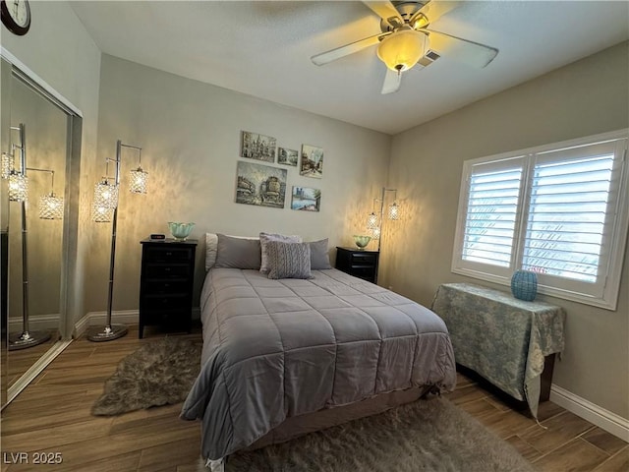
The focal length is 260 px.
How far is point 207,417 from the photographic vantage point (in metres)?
1.19

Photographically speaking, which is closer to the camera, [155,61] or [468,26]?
[468,26]

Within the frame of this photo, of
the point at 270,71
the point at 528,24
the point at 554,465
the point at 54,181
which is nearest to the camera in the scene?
the point at 554,465

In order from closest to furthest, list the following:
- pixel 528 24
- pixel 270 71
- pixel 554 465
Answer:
1. pixel 554 465
2. pixel 528 24
3. pixel 270 71

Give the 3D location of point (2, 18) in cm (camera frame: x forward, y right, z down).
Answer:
(135, -160, -111)

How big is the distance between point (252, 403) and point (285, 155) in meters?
2.86

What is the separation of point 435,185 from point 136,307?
3.80 m

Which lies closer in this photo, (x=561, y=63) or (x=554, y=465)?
(x=554, y=465)

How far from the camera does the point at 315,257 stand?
3.14 meters

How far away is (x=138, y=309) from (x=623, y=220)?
4319 mm

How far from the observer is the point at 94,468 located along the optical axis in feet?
4.05

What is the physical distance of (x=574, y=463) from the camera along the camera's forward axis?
151 centimetres

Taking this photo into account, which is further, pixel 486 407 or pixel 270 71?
pixel 270 71

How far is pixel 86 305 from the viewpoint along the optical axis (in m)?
2.68

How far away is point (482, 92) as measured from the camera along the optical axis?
2.70 m

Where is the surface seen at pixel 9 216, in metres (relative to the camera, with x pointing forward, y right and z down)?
(1.63, -1.88, -0.12)

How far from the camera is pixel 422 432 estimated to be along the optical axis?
162 cm

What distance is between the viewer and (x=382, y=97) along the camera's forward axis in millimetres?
2973

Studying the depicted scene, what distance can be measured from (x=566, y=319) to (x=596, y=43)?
2.04m

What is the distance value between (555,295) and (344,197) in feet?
8.28

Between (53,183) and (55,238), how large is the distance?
1.47 feet

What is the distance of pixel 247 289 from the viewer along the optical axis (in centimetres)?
200

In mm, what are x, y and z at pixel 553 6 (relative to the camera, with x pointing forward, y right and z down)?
(1618, 1467, -1407)
